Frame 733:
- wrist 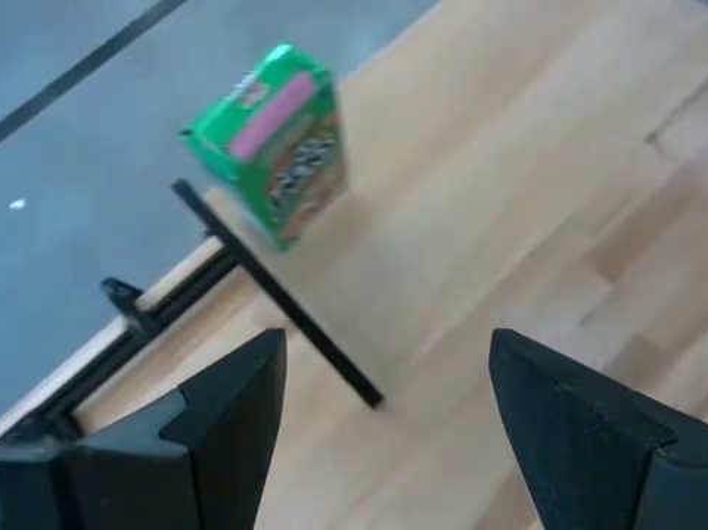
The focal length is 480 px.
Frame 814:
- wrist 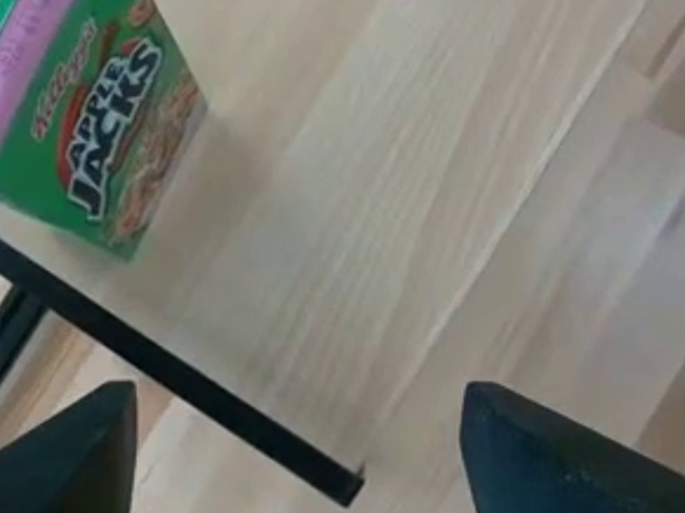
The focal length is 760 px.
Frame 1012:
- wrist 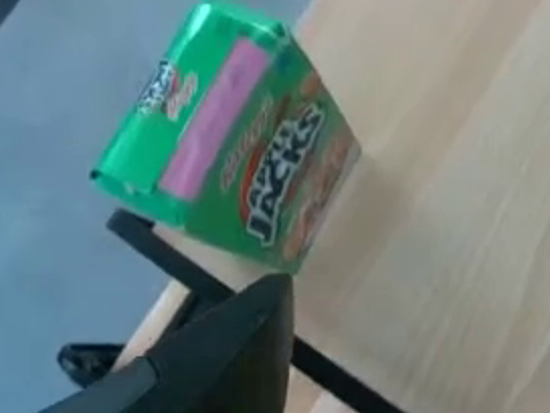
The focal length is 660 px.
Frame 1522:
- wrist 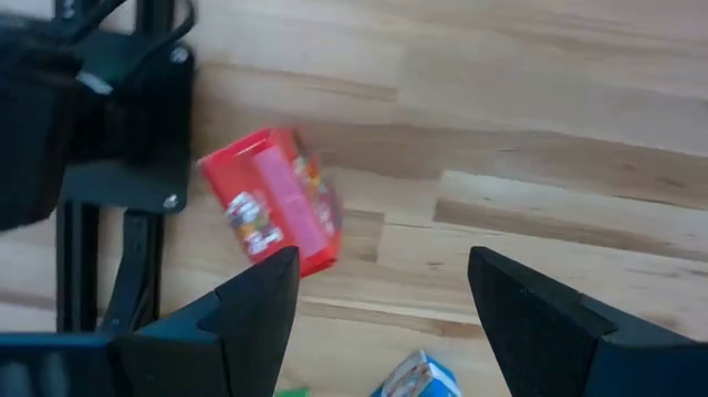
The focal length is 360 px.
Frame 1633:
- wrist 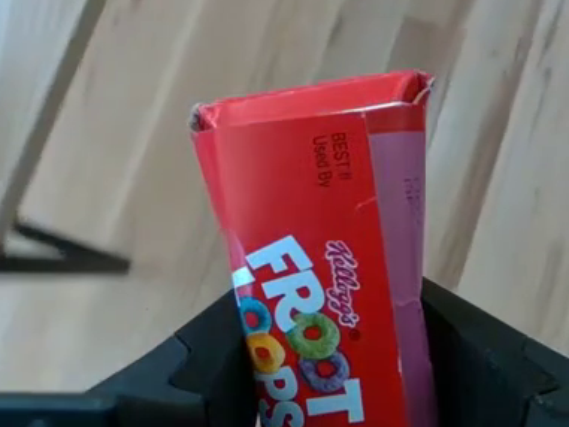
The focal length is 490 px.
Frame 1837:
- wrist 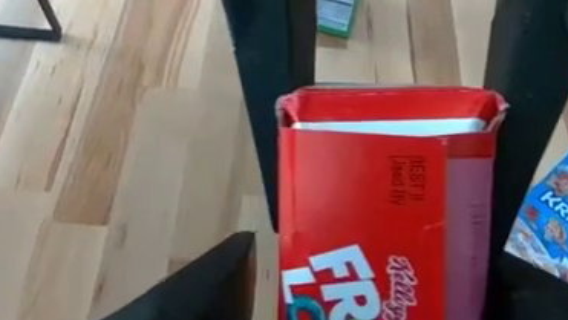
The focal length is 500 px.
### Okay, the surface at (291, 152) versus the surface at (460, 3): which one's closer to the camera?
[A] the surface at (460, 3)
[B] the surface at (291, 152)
B

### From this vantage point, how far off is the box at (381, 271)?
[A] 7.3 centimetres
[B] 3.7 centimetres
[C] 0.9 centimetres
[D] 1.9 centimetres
A

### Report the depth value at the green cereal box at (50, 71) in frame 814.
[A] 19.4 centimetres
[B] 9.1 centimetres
A

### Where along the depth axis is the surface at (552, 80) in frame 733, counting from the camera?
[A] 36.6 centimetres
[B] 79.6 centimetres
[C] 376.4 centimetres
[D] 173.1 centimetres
A

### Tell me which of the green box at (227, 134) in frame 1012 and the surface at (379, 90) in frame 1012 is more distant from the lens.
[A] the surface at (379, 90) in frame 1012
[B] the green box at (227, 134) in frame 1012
A

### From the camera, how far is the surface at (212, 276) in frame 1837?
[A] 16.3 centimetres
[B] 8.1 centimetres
B

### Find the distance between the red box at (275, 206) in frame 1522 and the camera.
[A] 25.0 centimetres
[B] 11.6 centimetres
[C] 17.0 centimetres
C

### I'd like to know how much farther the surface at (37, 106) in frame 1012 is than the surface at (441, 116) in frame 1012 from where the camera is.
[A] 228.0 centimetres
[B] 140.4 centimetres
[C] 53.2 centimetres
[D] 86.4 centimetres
B

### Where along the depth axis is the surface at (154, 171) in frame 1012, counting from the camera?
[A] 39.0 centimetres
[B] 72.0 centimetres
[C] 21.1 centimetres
C

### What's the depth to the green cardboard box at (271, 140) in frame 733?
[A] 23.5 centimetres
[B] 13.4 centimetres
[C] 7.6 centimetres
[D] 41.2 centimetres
A

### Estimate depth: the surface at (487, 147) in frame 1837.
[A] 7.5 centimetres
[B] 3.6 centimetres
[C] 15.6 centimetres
A

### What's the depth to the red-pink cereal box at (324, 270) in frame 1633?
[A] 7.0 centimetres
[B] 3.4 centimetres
A

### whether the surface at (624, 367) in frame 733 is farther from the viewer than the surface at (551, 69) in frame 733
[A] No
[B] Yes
B

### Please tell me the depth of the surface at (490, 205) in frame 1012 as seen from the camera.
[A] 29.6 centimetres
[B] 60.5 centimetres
A

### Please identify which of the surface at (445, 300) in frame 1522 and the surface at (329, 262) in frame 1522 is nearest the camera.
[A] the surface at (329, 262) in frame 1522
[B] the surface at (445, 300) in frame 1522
A

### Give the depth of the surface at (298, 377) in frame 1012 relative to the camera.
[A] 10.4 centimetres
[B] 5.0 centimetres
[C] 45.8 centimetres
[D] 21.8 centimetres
C

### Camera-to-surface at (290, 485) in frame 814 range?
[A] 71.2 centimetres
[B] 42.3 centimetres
B

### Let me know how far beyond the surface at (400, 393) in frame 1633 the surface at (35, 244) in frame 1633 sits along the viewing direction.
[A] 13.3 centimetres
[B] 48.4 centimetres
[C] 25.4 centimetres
C

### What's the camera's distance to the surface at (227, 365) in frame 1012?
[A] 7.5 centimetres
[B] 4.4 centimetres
A

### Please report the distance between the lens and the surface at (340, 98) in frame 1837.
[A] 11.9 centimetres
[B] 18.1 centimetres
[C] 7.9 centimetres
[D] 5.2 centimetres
C

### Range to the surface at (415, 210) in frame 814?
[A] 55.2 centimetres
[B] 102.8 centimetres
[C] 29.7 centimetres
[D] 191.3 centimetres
C

